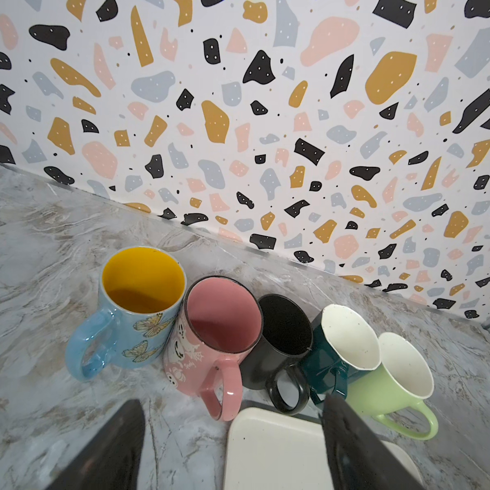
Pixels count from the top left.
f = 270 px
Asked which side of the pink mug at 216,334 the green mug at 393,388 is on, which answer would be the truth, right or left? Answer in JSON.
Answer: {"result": "right"}
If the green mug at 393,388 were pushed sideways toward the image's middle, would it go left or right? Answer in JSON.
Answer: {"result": "left"}
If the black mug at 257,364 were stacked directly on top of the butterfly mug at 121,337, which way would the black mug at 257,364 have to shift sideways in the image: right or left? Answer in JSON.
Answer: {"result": "left"}
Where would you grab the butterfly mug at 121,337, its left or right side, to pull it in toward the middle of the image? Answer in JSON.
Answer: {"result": "right"}
